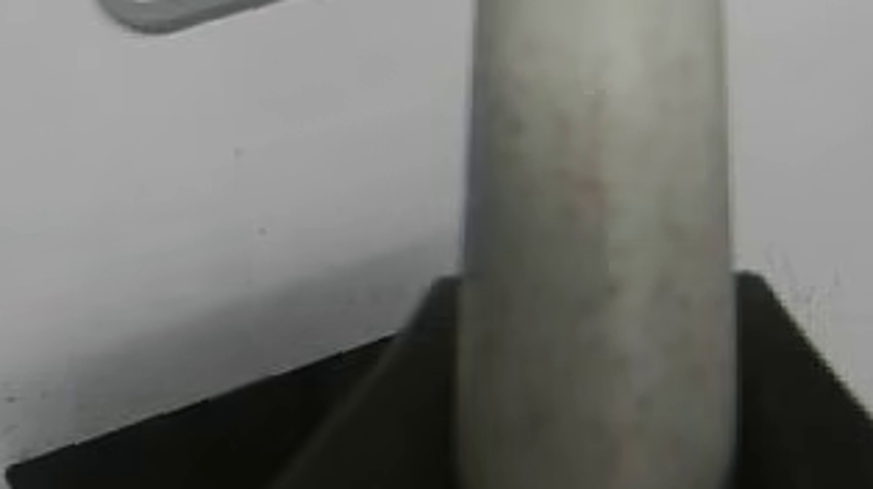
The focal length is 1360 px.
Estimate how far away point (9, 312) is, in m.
0.317
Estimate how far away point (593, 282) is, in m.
0.088
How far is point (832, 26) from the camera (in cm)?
35.4
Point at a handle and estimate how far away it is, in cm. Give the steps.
Position in the image: (588, 43)
Edge pixels: (474, 81), (724, 81)
Size in the image = 724 - 474 = 250 px
True size ≈ 1.7 cm
Depth = focal length × true size / size in the image = 1360 × 1.7 / 250 = 9.2 cm
